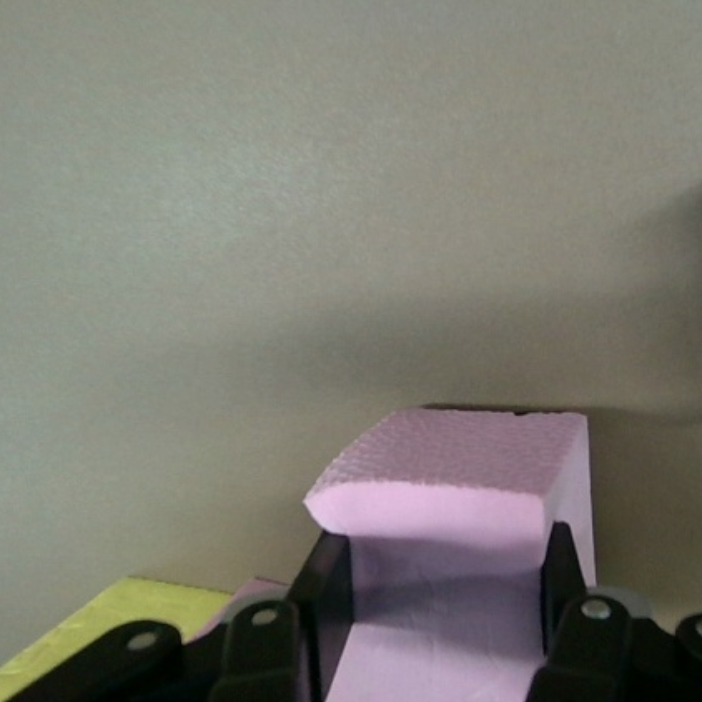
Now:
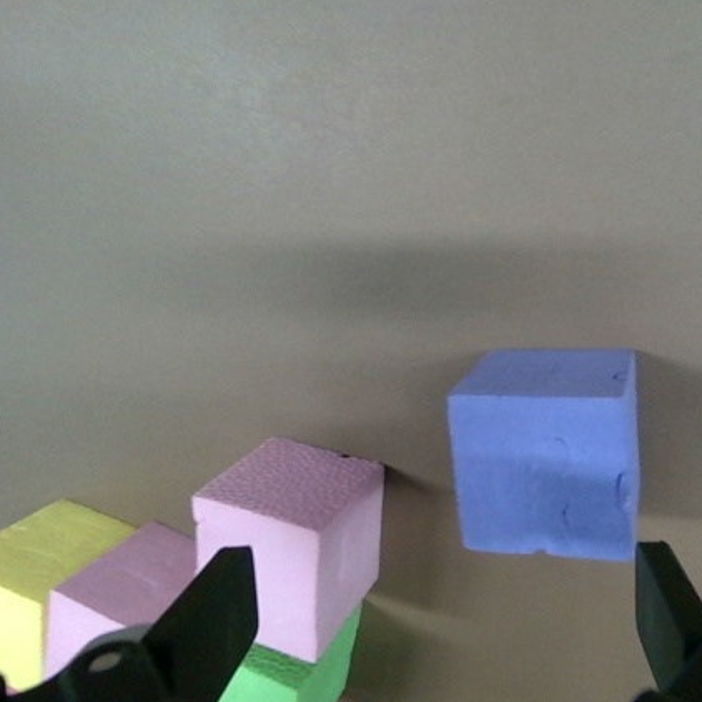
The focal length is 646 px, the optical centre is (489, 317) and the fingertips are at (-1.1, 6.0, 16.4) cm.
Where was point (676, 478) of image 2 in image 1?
out of view
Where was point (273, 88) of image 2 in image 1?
out of view
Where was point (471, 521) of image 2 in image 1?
out of view
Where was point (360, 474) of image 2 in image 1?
[559, 427]
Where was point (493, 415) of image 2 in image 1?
out of view
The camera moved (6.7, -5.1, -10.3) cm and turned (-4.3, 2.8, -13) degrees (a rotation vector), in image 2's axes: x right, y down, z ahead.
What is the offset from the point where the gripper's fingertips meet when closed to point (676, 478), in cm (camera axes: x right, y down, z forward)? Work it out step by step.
Match in image 1: out of view, so can't triangulate
Estimated depth ~ 26.3 cm
Right of the camera = (x - centre x) * depth / focal length = (676 - 489) * 26.3 / 646 = 7.6 cm
Down from the camera = (y - centre y) * depth / focal length = (478 - 317) * 26.3 / 646 = 6.6 cm
From the fingertips = (right, down, depth) - fingertips = (7.6, 6.6, 26.3) - (-1.1, 6.0, 16.4) = (8.7, 0.6, 9.9) cm
If I closed now, would that point be between the fingertips? no
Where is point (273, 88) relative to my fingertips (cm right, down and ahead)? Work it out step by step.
Match in image 1: out of view, so can't triangulate
Estimated depth ~ 27.4 cm
Right of the camera = (x - centre x) * depth / focal length = (273 - 489) * 27.4 / 646 = -9.2 cm
Down from the camera = (y - centre y) * depth / focal length = (88 - 317) * 27.4 / 646 = -9.7 cm
From the fingertips = (right, down, depth) - fingertips = (-9.2, -9.7, 27.4) - (-1.1, 6.0, 16.4) = (-8.1, -15.7, 11.0) cm
If I closed now, would that point be between the fingertips? no
